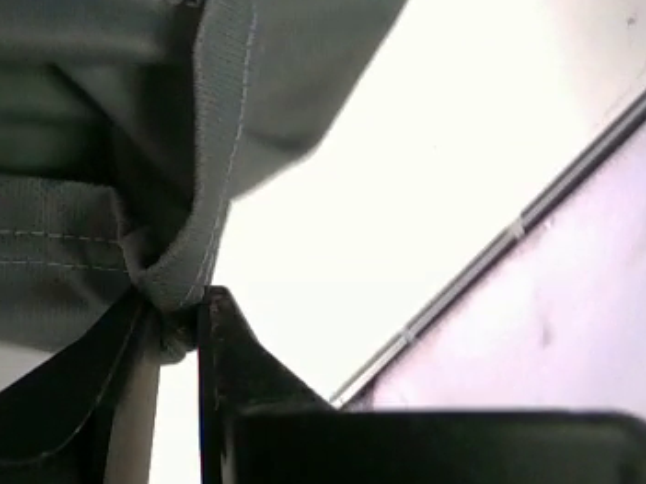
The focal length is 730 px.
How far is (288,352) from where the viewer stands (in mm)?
251

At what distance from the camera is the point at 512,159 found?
0.949ft

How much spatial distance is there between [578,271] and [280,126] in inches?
8.62

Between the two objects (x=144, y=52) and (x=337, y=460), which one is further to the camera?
(x=144, y=52)

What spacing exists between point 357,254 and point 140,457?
0.144 metres

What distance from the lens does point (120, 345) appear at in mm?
104

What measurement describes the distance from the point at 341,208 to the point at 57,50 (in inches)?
4.65

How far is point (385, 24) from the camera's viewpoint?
20.9cm

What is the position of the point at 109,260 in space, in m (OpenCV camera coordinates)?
(-0.048, 0.004, 0.159)

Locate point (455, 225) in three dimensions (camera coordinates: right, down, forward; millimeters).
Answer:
(49, -6, 284)

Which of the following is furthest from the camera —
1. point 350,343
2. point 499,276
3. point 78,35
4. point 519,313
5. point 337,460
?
point 519,313

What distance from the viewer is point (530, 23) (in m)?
0.259

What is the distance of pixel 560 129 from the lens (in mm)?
303

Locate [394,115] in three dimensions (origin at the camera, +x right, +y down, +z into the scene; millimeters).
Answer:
(22, -40, 233)

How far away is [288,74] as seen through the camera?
18.9 cm

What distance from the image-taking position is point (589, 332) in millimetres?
412

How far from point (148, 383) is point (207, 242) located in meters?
0.034

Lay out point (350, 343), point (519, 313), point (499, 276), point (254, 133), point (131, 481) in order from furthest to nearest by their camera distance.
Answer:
1. point (519, 313)
2. point (499, 276)
3. point (350, 343)
4. point (254, 133)
5. point (131, 481)

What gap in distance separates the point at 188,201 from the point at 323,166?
0.245ft

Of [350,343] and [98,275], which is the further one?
[350,343]

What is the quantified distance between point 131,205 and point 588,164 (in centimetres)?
23.1

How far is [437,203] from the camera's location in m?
0.269
